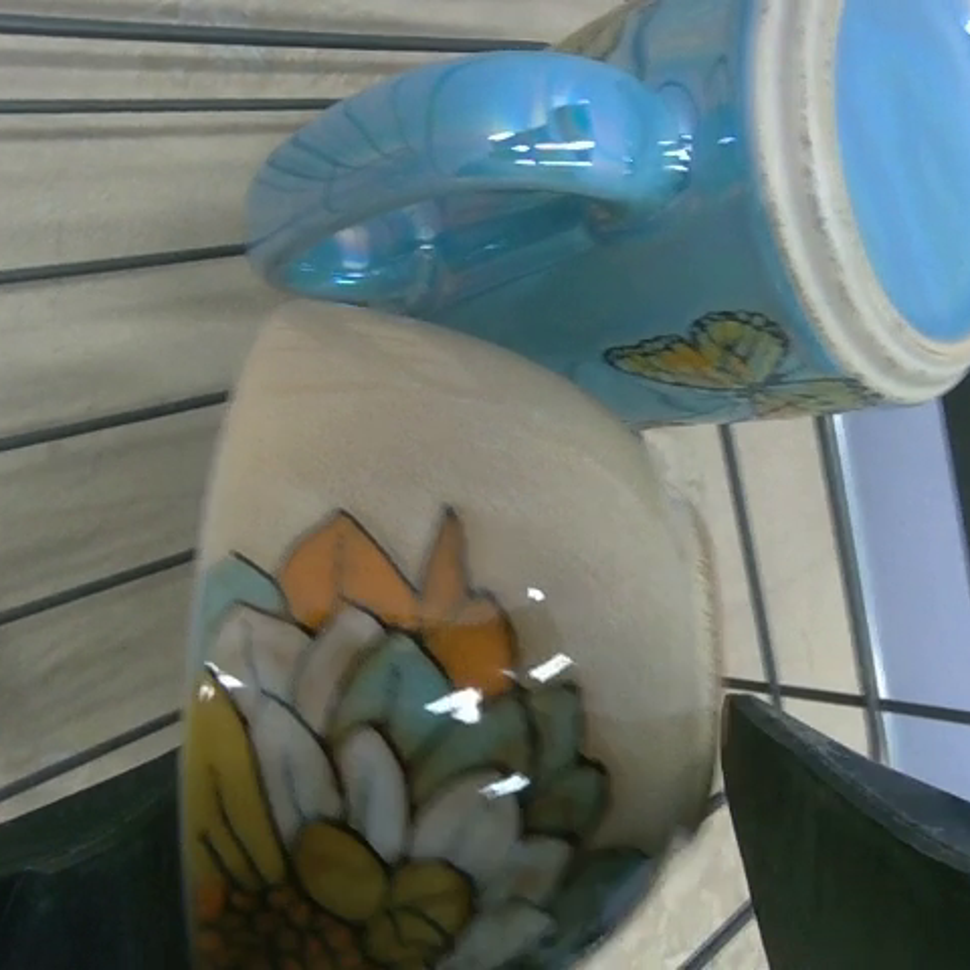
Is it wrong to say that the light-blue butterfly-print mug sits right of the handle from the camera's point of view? No.
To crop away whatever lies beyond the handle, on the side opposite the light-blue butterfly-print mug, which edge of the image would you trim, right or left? Left.
